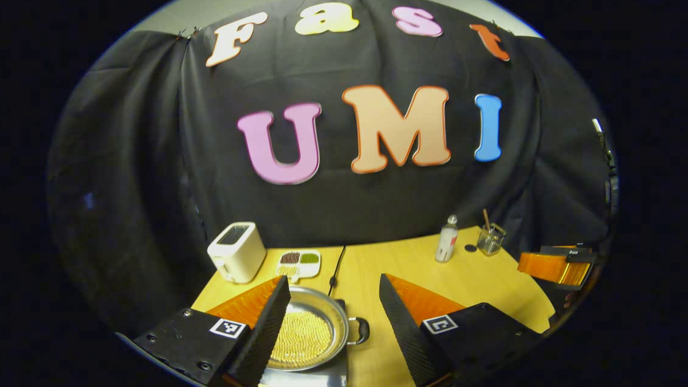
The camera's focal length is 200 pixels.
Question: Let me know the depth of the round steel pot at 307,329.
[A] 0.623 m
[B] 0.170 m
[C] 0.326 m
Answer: [C] 0.326 m

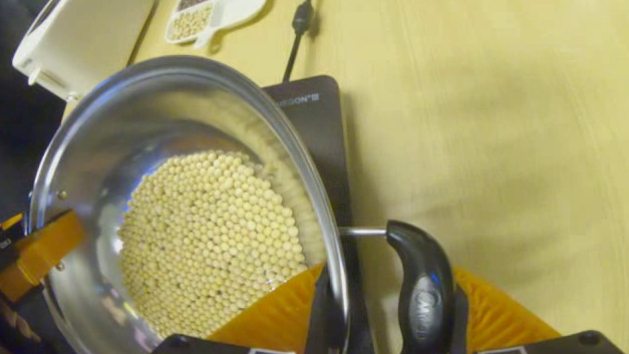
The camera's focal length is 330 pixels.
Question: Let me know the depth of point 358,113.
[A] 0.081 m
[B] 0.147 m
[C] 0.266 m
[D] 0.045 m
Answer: [C] 0.266 m

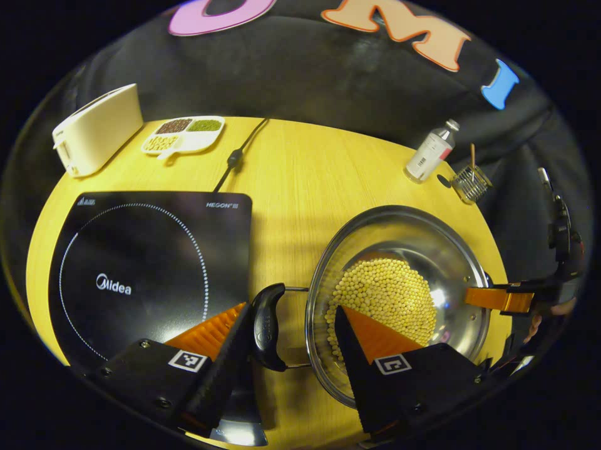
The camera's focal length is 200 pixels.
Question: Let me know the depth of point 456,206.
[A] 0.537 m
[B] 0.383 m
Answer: [B] 0.383 m

